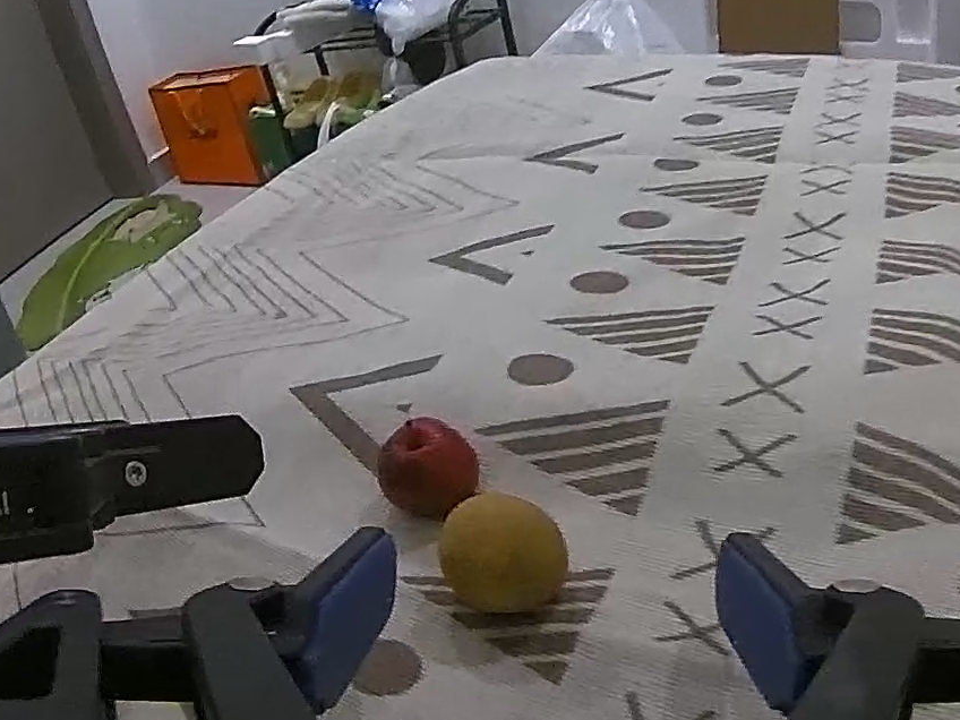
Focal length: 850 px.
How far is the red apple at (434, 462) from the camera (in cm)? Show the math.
Actual span: about 2.4 cm
Edge pixels: (393, 504), (462, 435)
Span in the image = sqrt((462 - 393)^2 + (504 - 435)^2) = 98 px
Distance = focal length * actual span / span in the image = 850 * 2.4 / 98 = 20.8 cm
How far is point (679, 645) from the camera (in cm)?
16.5
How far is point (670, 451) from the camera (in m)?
0.203
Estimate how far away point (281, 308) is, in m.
0.297
